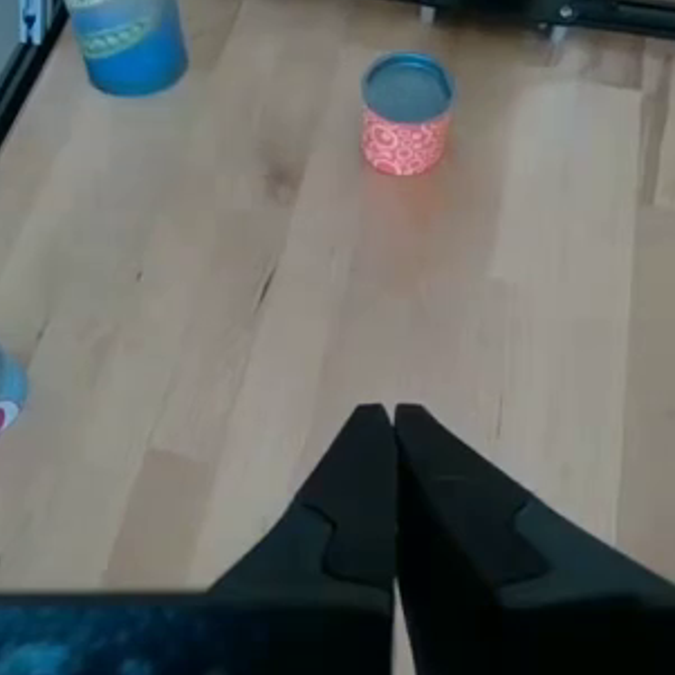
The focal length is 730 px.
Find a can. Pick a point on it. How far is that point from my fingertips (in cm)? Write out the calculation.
Where the fingertips would meet: pixel (390, 446), depth ≈ 10.9 cm
Can: pixel (404, 79), depth ≈ 50.2 cm
Ahead = object depth - fingertip depth = 50.2 - 10.9 = 39.3 cm
Right of the fingertips ≈ 4.8 cm
Down from the fingertips ≈ -18.6 cm
Straight-line distance = √(ahead² + right² + down²) = √(39.3² + 4.8² + (-18.6)²) = 43.7 cm
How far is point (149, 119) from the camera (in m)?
0.563
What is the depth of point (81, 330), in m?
0.485
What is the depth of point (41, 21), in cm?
59.9
